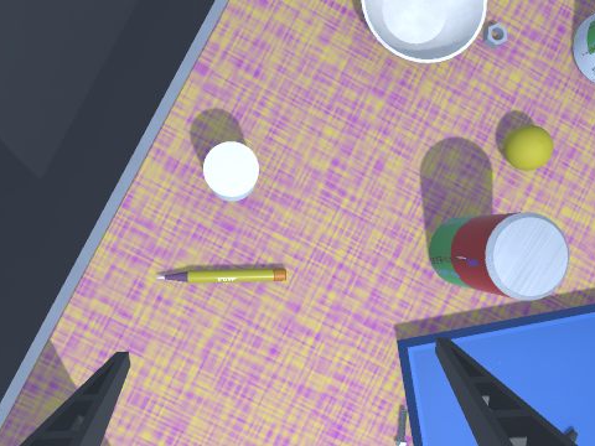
### How far off is the can at column 501, row 254 from whoever took this picture in centimetres? A rough figure will do.
38 cm

### I want to know how far the marker at column 228, row 275 is from the camera. I need it in centimetres. A rough figure will do.
47 cm

### The bolt at column 402, row 429 — depth in centimetres? A rough figure will do.
49 cm

### How far back from the lens is the bowl at column 425, row 26 in centimetres? A rough figure will do.
50 cm

### how far the tray at column 569, row 372 from the bowl at column 425, row 26
I need it in centimetres. A rough figure will do.
37 cm

